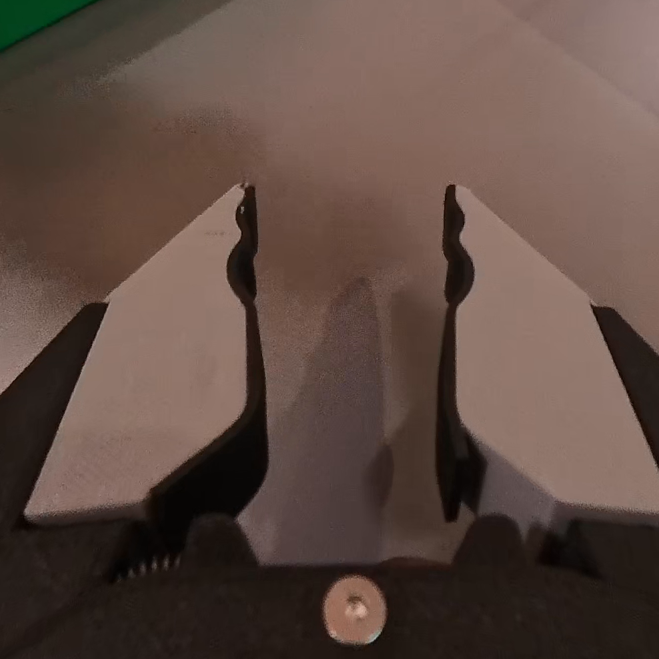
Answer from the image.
[request] Hey, which is nearer the camera, the surface at column 557, row 278 or the surface at column 623, row 439?
[reply] The surface at column 623, row 439
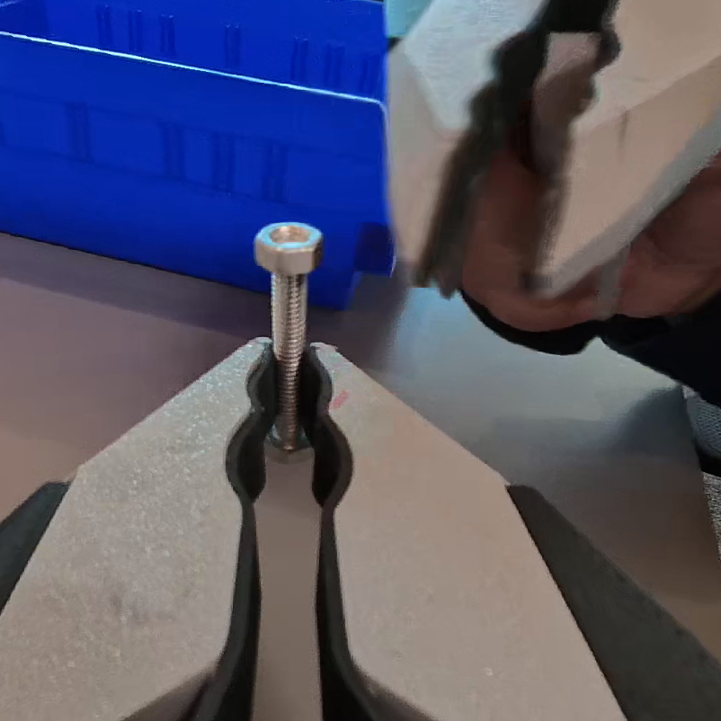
[request] Hey, which is nearer the camera, the nut near column 288, row 444 or the blue bin near column 84, row 112?
[reply] The nut
